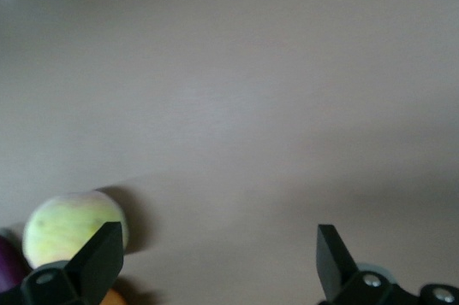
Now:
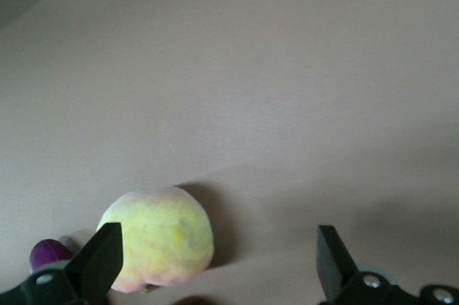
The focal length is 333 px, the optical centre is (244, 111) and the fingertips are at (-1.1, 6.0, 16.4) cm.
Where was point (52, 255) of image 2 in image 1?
out of view
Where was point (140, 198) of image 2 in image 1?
[64, 202]
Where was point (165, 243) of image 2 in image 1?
[82, 237]
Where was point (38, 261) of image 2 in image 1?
out of view
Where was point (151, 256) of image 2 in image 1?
[70, 248]
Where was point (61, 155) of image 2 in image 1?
out of view
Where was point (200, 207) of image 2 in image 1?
[117, 206]
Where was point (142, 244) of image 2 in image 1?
[63, 239]
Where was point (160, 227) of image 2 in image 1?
[78, 226]
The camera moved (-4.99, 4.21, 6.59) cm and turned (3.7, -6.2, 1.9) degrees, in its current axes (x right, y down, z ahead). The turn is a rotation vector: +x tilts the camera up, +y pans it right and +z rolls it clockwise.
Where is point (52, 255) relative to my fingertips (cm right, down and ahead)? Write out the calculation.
Same point in image 1: out of view, so can't triangulate
Estimated depth ≈ 29.9 cm
Right of the camera ≈ -17.5 cm
Down from the camera ≈ 13.2 cm
Offset = (right, down, depth) - fingertips = (-17.5, 13.2, 29.9) - (-1.1, 6.0, 16.4) = (-16.4, 7.2, 13.5) cm
Between the fingers? no
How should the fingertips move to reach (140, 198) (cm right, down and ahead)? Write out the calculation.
Same point in image 1: (64, 202)
Lens distortion: small
With the camera's turn undone = (64, 202) rotated by (-3.7, 6.2, -1.9) degrees = (108, 226)
Parallax in x = 108 - 140 = -32 px
Pixels from centre = 108 - 244 = -136 px
Depth = (focal length × move right - pixels from centre × move ahead) / parallax = (333 × (-4.99) - (-136) × 6.59) / (-32) = (-1661.67 - (-896.24)) / (-32) = -765.43 / (-32) = 23.9 cm
Right of the camera = (x - centre x) × depth / focal length = (140 - 244) × 23.9 / 333 = -7.5 cm
Down from the camera = (y - centre y) × depth / focal length = (198 - 111) × 23.9 / 333 = 6.2 cm
Offset = (right, down, depth) - fingertips = (-7.5, 6.2, 23.9) - (-1.1, 6.0, 16.4) = (-6.4, 0.2, 7.5) cm
Between the fingers? no
